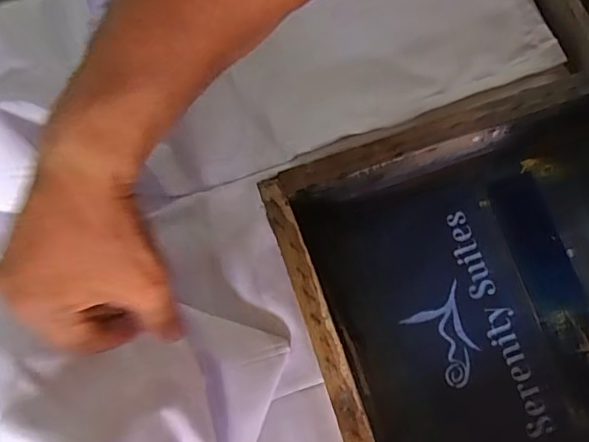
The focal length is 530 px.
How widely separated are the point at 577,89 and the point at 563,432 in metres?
0.286

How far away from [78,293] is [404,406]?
0.812 ft

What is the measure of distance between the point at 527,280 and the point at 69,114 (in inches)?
13.80

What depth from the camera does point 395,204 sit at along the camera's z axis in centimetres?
47.5

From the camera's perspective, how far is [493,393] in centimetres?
39.5

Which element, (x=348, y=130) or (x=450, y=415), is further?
(x=348, y=130)

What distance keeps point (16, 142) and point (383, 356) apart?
306 mm

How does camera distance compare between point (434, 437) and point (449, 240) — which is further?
point (449, 240)

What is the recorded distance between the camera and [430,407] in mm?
401

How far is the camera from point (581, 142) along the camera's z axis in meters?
0.444

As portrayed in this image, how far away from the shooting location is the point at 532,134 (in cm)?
45.0

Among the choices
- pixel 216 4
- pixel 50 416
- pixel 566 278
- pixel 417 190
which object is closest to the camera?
pixel 216 4

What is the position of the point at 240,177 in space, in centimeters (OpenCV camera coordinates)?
(-4.4, -3.8, 50.8)

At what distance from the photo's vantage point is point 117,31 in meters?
0.307

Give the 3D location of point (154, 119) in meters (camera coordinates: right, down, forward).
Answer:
(-0.071, -0.053, 0.312)

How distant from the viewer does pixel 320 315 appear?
40.7 cm

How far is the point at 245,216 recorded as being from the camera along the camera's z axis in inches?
19.57

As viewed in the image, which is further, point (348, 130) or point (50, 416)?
point (348, 130)

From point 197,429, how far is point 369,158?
0.816ft

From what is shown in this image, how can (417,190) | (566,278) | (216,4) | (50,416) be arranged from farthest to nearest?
1. (417,190)
2. (566,278)
3. (50,416)
4. (216,4)

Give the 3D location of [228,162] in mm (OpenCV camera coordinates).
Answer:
(-54, -51, 511)

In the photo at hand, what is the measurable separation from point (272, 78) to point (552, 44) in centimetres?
27.2

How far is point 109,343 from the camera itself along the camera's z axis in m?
0.361
